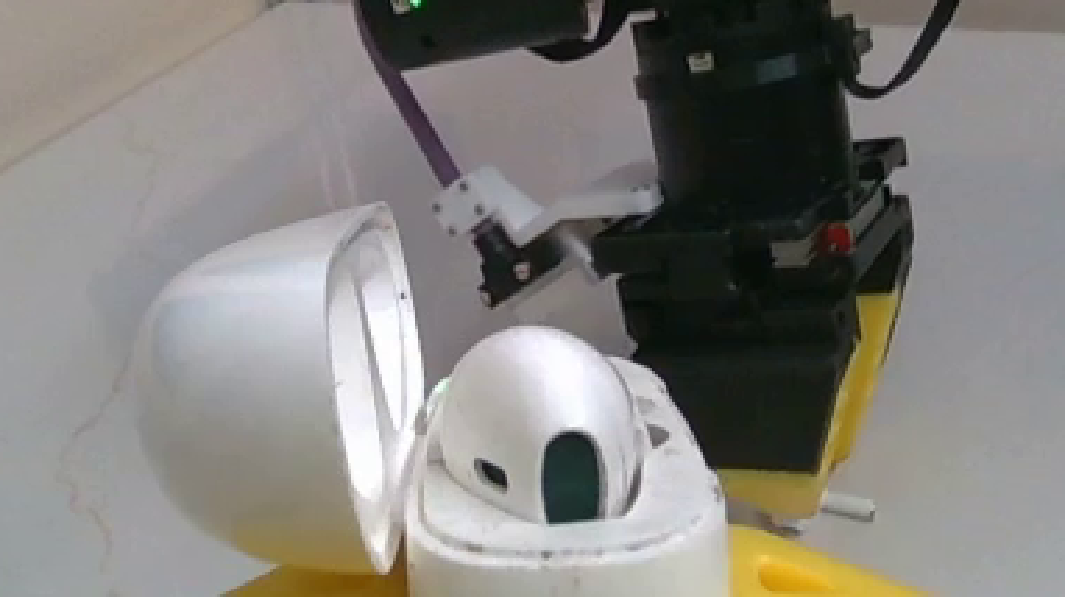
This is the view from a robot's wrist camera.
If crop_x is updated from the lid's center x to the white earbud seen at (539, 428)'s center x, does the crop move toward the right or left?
right
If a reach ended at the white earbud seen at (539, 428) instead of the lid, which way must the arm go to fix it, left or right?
left
